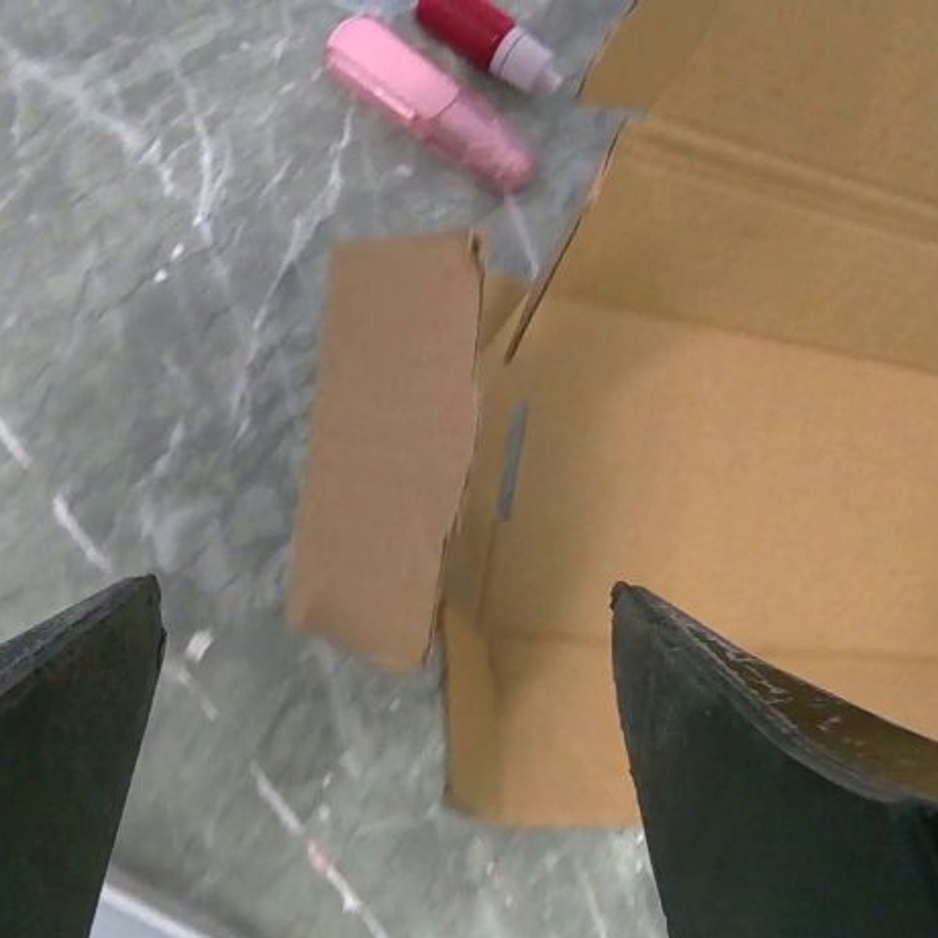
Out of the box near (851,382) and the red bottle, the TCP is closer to the box.
